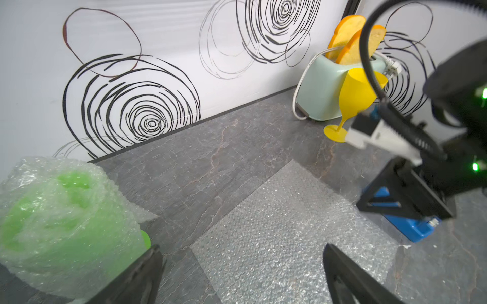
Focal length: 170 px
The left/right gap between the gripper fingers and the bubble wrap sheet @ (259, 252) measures 3.2 cm right.
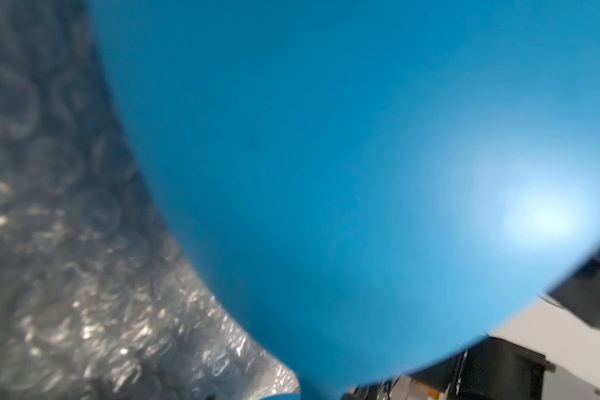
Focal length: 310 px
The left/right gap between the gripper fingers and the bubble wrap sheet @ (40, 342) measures 4.6 cm left.
